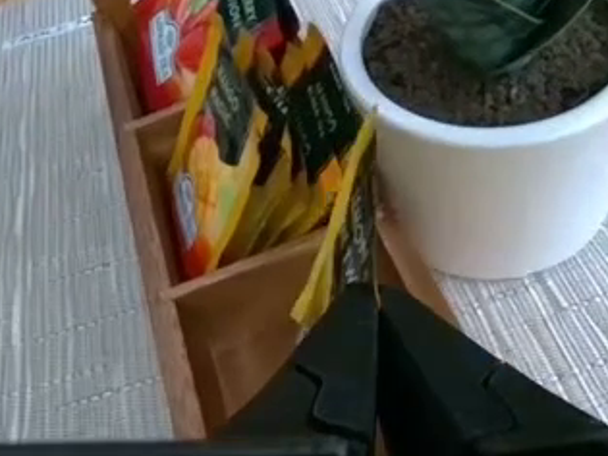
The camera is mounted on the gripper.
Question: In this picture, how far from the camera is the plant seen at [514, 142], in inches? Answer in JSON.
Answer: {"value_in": 6.3}

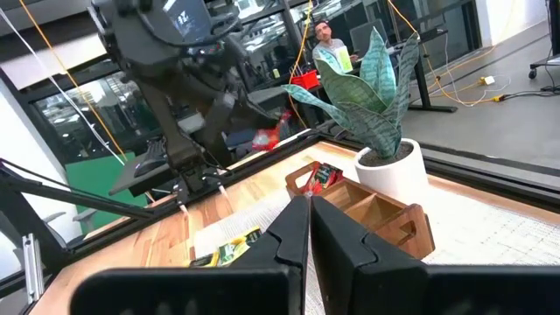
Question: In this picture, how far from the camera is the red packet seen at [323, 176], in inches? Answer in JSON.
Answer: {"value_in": 18.3}

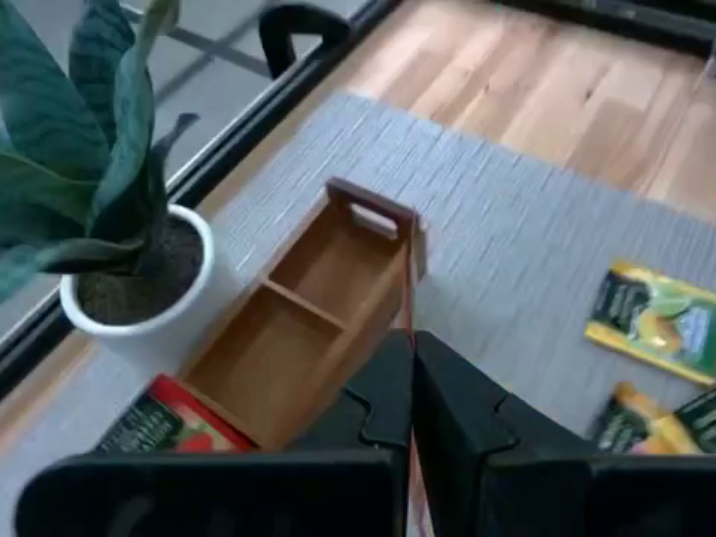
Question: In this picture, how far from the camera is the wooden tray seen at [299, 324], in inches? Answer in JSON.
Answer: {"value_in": 12.4}

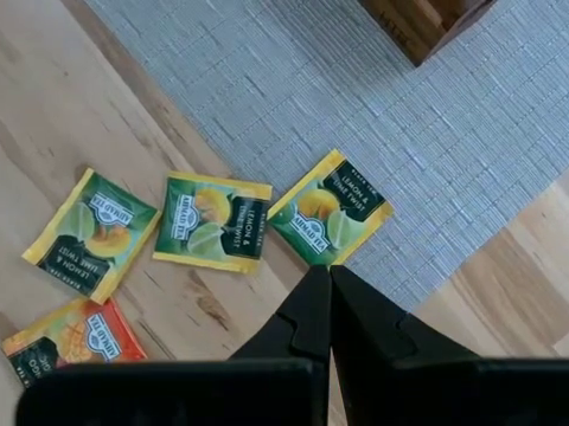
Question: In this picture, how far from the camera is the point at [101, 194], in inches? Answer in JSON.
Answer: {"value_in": 11.0}

